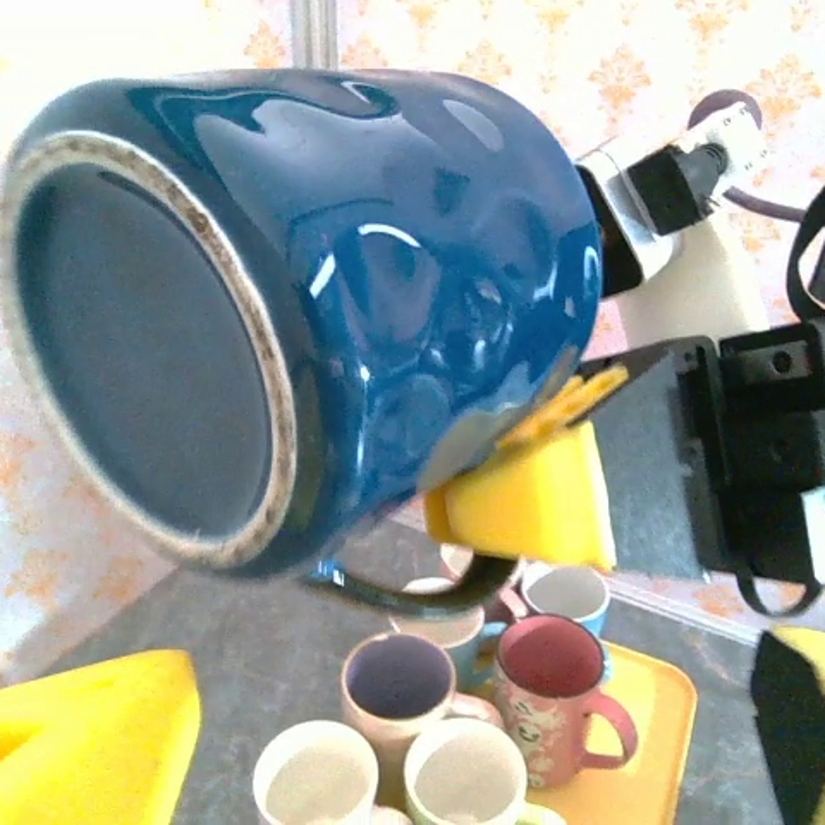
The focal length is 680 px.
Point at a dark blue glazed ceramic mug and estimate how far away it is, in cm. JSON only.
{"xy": [289, 287], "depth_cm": 8.4}
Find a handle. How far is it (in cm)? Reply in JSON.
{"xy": [602, 705], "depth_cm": 50.9}
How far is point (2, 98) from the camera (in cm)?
49.6
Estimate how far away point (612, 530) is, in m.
0.16
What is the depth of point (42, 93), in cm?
51.9
